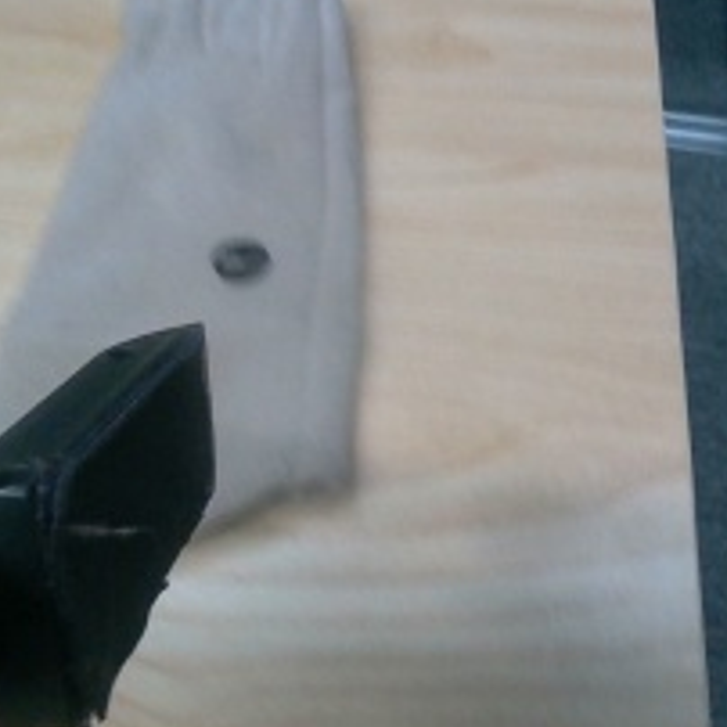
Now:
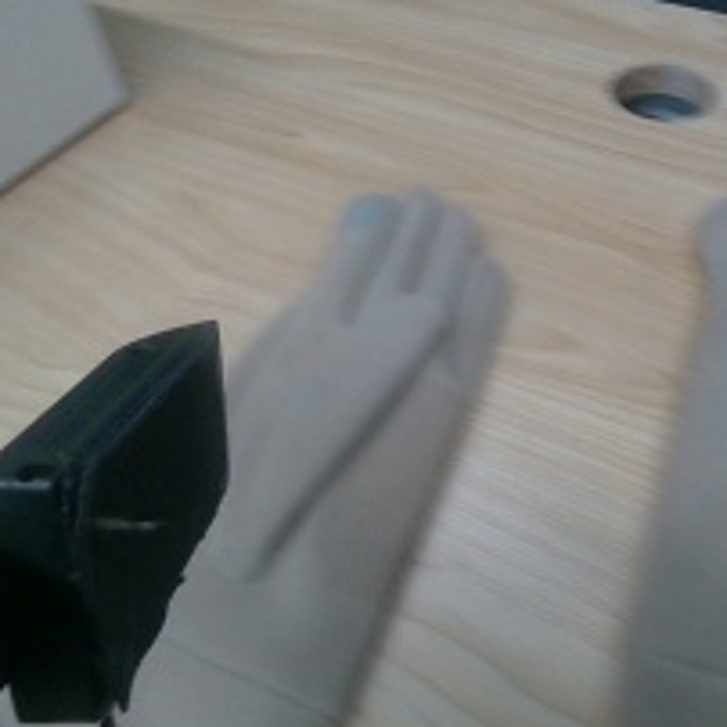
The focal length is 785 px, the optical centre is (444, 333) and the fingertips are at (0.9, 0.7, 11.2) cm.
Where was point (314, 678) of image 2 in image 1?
out of view
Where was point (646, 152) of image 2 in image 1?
out of view
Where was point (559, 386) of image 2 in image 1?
out of view
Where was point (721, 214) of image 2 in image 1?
out of view
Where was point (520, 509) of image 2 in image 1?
out of view
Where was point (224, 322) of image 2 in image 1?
out of view
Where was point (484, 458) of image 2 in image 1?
out of view
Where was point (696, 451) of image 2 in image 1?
[85, 166]
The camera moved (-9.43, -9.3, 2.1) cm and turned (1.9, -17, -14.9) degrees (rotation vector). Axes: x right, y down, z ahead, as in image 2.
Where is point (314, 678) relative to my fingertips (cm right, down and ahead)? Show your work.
In image 1: out of view, so can't triangulate
Depth ≈ 20.6 cm
Right of the camera = (x - centre x) · depth / focal length = (314 - 444) · 20.6 / 785 = -3.4 cm
Down from the camera = (y - centre y) · depth / focal length = (678 - 333) · 20.6 / 785 = 9.1 cm
Offset = (right, down, depth) - fingertips = (-3.4, 9.1, 20.6) - (0.9, 0.7, 11.2) = (-4.3, 8.4, 9.4) cm
Would the fingertips close on that exact spot? no
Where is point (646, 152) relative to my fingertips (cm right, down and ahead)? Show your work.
In image 1: out of view, so can't triangulate
Depth ≈ 34.6 cm
Right of the camera = (x - centre x) · depth / focal length = (646 - 444) · 34.6 / 785 = 8.9 cm
Down from the camera = (y - centre y) · depth / focal length = (152 - 333) · 34.6 / 785 = -8.0 cm
Offset = (right, down, depth) - fingertips = (8.9, -8.0, 34.6) - (0.9, 0.7, 11.2) = (8.0, -8.7, 23.4) cm
Would the fingertips close on that exact spot? no
